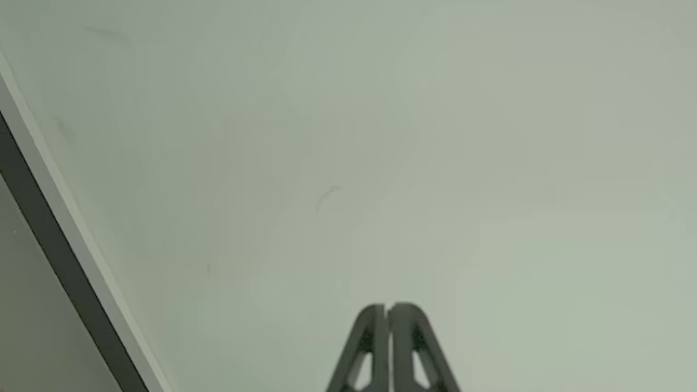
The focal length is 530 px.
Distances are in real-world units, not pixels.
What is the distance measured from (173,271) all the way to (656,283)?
582 millimetres

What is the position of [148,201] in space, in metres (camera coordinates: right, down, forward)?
(-0.232, 0.008, 0.629)

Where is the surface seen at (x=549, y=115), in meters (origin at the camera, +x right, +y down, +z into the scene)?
(0.203, -0.081, 0.535)

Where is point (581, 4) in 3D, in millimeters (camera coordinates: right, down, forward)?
(215, -175, 499)

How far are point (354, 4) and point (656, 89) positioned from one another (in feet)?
0.99

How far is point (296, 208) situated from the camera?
1.995ft

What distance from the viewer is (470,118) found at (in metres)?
0.55

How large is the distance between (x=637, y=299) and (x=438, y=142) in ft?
1.00

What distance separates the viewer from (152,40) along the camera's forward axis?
563 mm

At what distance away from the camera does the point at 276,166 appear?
23.35 inches

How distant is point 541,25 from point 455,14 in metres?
0.08

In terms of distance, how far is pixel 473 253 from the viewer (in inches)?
23.51

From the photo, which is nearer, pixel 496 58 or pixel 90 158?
pixel 496 58

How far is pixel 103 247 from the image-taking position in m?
0.66

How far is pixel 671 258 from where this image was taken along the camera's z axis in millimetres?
568

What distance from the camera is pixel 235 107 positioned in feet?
1.89

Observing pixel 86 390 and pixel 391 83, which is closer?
pixel 391 83

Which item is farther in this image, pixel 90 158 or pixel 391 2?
pixel 90 158

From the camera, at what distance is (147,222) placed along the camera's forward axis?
641mm

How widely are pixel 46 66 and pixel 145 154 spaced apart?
13.0cm

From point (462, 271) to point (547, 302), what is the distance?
4.39 inches
